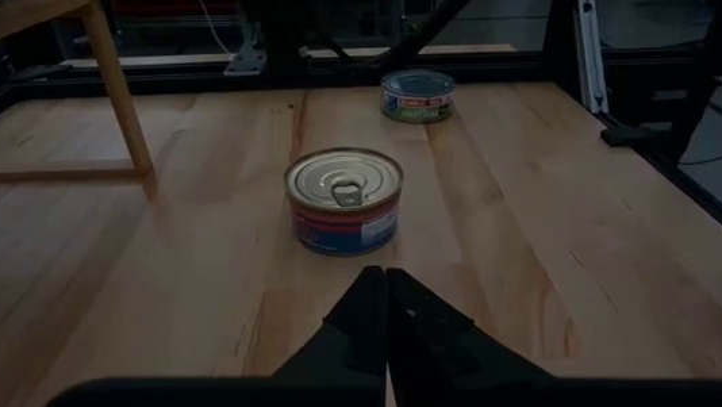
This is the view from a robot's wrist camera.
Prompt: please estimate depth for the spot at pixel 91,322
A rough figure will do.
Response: 26 cm.

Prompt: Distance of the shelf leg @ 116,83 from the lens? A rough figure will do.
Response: 36 cm.

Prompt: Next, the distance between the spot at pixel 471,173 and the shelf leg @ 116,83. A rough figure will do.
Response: 31 cm.

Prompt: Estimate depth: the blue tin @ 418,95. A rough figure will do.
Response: 48 cm.

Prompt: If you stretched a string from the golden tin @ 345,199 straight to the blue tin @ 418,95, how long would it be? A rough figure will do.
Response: 23 cm.

